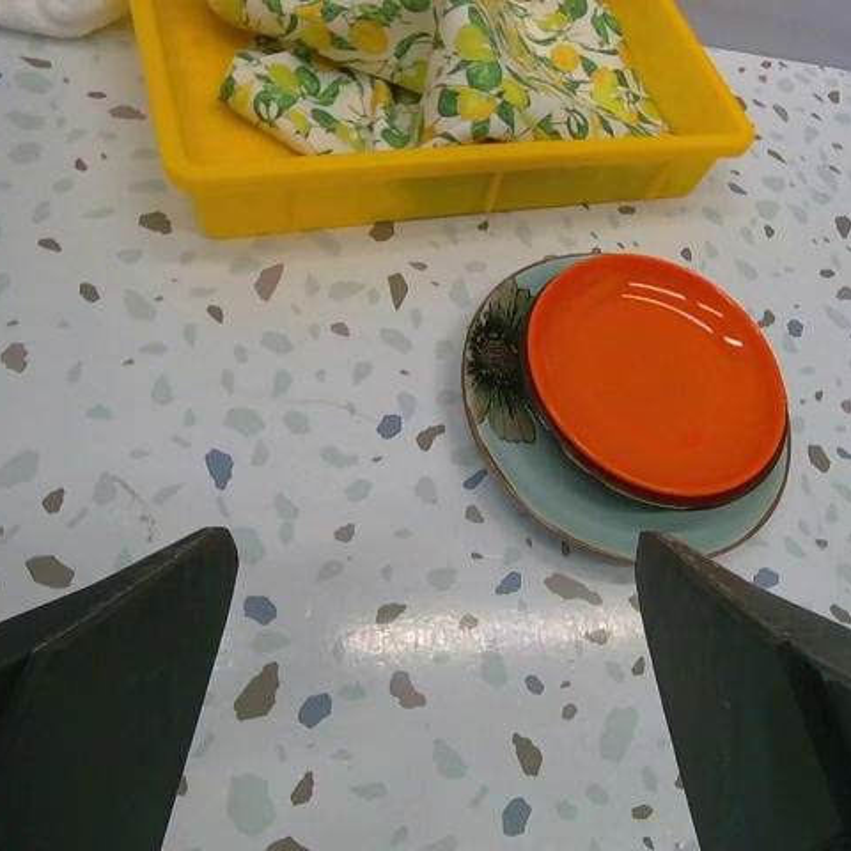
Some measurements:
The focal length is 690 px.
Question: To lose sight of the yellow tray @ (254, 187) as quickly as possible by panning, which way should the camera go, left or right?
A) right
B) left
Answer: A)

Question: If the camera pans right, will the yellow tray @ (254, 187) drift toward the middle of the frame?
A) yes
B) no
Answer: B)

